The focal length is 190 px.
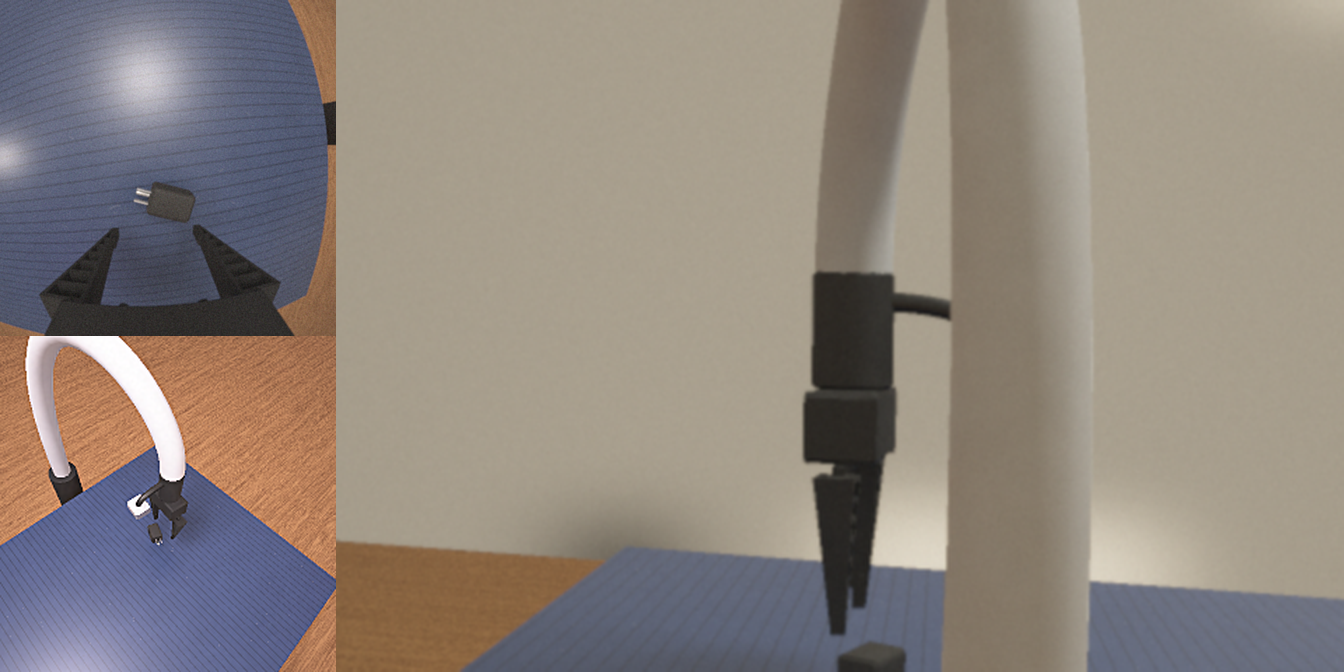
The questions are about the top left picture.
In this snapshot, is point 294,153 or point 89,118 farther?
point 294,153

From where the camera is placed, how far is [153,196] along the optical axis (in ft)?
0.618

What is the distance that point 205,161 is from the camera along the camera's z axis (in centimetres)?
22.5

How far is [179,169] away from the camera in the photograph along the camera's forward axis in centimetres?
22.3

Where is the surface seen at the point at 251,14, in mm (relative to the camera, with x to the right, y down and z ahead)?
(131, -227, 209)

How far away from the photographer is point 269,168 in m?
0.235

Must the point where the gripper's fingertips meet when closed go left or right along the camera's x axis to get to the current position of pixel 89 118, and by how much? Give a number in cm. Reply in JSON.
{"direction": "left", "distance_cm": 7.9}

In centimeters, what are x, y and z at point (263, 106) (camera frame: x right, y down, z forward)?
(12.5, -7.9, 22.5)

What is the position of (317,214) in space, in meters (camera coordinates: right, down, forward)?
(0.255, 0.077, 0.254)

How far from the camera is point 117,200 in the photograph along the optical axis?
22.0 cm

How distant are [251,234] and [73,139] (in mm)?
261

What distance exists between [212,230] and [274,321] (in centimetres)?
19.0

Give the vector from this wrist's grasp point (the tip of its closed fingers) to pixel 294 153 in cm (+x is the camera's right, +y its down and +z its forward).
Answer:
(19.1, -8.0, 5.8)

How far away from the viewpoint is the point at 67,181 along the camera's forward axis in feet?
0.696

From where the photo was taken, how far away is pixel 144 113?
8.36 inches

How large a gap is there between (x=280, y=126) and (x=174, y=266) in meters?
0.235

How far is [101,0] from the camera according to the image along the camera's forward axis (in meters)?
0.188

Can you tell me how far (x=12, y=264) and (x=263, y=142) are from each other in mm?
419

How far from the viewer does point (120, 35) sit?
0.198m

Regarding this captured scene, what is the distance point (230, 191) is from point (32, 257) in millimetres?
296

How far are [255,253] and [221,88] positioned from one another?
0.231 meters
